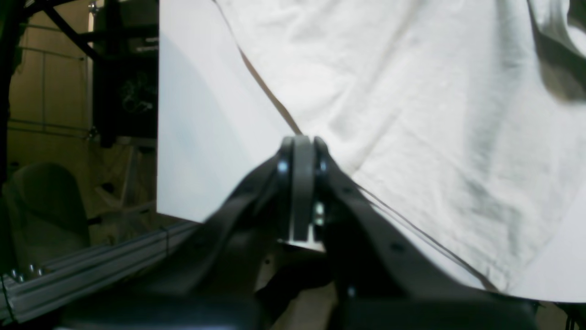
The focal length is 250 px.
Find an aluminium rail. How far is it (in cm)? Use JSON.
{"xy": [92, 270], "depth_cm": 42.8}
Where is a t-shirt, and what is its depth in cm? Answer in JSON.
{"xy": [412, 115], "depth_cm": 17.0}
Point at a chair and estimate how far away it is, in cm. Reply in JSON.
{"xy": [46, 206], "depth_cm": 76.1}
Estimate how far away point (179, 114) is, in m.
0.258
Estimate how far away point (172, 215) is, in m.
0.270
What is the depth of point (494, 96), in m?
0.153
